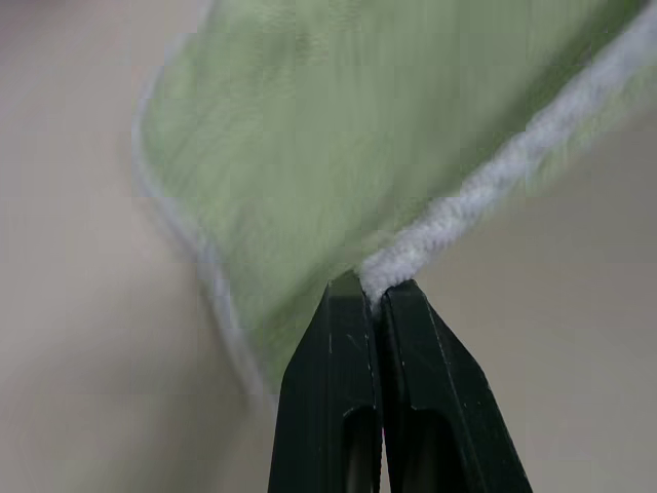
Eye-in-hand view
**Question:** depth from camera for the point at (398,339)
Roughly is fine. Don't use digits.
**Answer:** Seven centimetres

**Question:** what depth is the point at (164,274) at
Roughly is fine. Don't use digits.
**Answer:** Eighteen centimetres

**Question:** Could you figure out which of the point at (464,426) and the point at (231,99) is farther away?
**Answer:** The point at (231,99)

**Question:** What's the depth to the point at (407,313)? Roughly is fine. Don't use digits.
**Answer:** Seven centimetres

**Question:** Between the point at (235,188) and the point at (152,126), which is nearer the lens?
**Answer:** The point at (235,188)

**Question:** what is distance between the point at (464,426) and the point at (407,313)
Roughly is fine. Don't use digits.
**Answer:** Two centimetres

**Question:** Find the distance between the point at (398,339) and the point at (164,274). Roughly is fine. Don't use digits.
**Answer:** Fourteen centimetres

